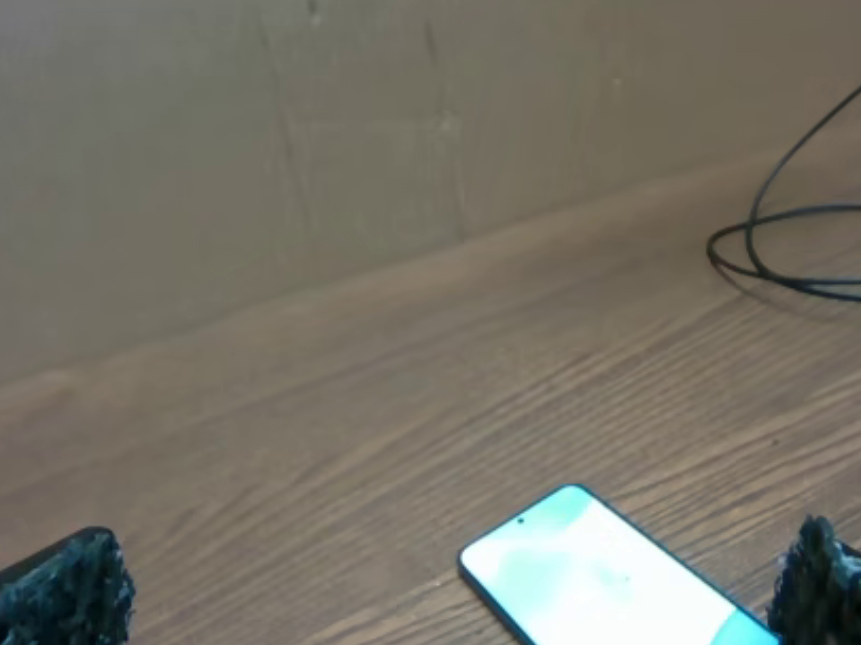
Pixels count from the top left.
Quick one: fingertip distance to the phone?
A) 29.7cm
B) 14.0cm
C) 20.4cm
C) 20.4cm
